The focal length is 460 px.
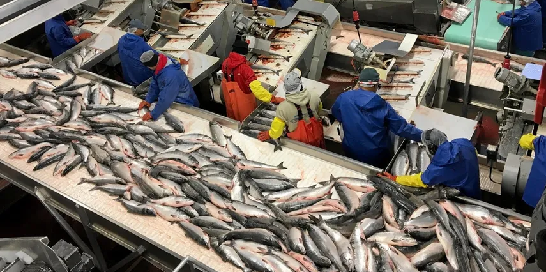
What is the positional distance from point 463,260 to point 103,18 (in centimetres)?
711

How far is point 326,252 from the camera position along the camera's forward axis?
3.58 m

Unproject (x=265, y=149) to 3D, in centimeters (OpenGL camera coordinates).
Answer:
(-8, -14, -486)

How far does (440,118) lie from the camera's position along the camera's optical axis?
489 cm

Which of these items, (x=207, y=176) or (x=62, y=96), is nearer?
(x=207, y=176)

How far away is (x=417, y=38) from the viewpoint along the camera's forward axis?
19.8 ft

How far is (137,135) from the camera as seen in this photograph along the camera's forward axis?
526cm

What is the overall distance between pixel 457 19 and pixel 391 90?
236cm

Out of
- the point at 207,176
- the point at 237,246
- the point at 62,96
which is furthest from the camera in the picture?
the point at 62,96

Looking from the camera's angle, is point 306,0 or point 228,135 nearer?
point 228,135

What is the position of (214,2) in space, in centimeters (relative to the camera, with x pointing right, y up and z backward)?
(-99, 226, -782)

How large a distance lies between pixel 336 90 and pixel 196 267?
4684 millimetres

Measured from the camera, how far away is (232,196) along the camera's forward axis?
13.9ft

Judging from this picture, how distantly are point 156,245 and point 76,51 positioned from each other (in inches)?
175

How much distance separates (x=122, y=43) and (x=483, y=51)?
16.2 feet

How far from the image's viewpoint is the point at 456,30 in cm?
680

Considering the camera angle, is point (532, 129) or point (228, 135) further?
point (228, 135)

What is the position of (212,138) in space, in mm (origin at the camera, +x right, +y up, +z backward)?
(-667, -24, -5082)

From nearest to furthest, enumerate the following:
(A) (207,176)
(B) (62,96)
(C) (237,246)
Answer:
1. (C) (237,246)
2. (A) (207,176)
3. (B) (62,96)

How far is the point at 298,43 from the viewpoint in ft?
20.9

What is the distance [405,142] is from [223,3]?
4.53m

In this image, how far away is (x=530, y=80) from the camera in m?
4.35

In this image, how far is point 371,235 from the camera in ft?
12.0
